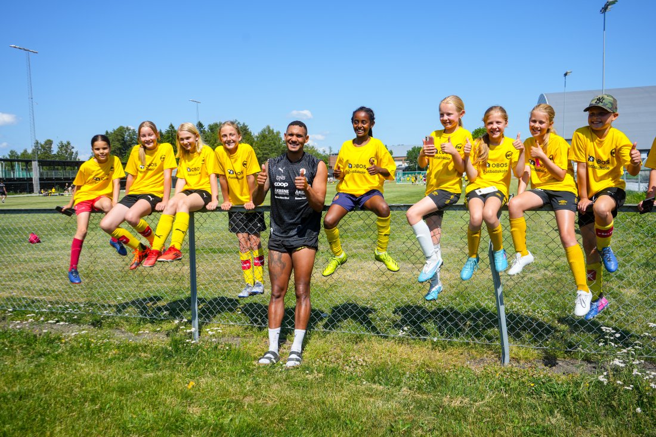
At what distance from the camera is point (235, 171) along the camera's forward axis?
6016 mm

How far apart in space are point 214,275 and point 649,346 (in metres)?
6.78

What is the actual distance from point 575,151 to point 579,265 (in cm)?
121

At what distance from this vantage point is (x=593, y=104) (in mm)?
4680

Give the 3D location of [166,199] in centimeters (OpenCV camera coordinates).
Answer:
(-214, -25, 607)

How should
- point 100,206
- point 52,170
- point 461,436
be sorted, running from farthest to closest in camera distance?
point 52,170 → point 100,206 → point 461,436

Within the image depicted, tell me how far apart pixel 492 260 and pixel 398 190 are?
39.3 meters

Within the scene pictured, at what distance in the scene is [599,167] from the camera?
15.4ft

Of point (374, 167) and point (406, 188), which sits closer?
point (374, 167)

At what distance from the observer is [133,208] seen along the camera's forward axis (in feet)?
19.4

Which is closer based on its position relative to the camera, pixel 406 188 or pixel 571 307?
pixel 571 307

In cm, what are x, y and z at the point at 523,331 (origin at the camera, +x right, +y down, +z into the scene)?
(239, 138, 561)

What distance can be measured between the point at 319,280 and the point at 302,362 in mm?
3228

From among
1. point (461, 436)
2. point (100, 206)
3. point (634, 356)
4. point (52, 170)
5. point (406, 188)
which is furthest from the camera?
point (52, 170)

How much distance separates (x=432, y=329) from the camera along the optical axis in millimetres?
5656

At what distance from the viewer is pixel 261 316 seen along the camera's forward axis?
634 centimetres

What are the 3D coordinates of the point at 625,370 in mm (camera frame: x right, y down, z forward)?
(2729, 1393, 4211)

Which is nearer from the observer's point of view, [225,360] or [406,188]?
[225,360]

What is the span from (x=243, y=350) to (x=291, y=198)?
5.96 ft

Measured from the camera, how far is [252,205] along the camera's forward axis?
17.5 feet

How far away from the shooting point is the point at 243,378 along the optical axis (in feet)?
14.5

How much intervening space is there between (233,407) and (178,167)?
3544 millimetres

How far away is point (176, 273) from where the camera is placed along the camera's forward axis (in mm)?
8914
